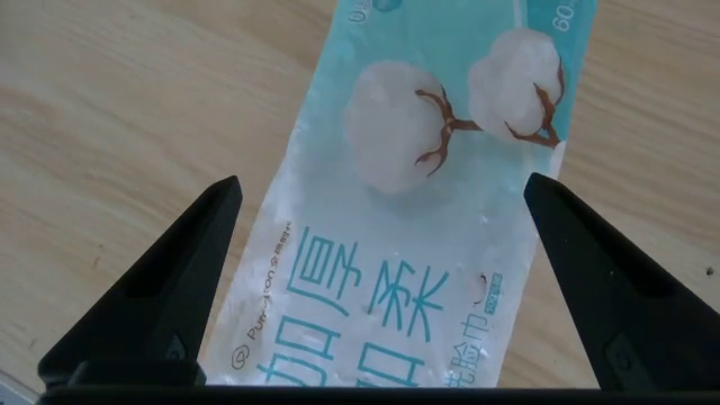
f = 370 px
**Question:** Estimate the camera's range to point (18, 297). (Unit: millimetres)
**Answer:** Roughly 190mm.

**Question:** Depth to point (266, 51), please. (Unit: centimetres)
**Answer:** Roughly 20cm.

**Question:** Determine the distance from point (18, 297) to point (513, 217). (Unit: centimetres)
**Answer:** Roughly 25cm.

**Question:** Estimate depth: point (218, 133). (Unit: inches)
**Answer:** Roughly 8in.

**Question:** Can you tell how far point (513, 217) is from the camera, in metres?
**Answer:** Roughly 0.13m.

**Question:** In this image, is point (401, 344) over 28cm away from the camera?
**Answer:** No.

